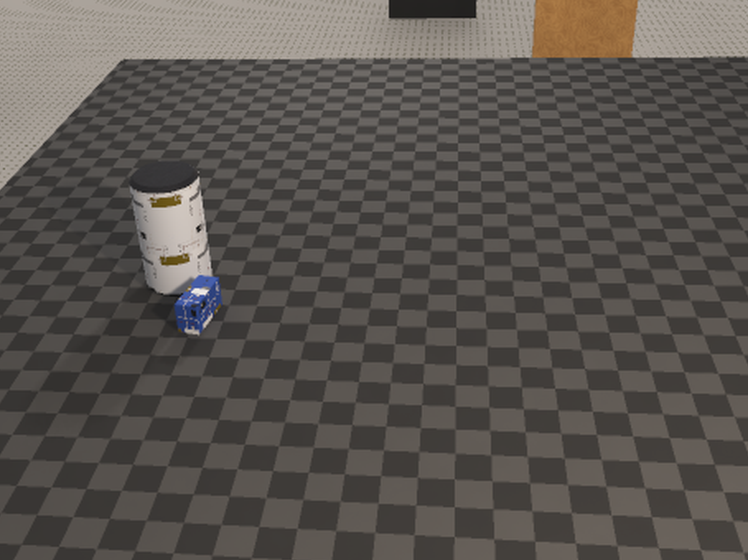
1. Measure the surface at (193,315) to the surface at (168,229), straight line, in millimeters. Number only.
89
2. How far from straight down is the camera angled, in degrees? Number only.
57
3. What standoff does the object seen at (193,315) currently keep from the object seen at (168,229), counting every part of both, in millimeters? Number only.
17
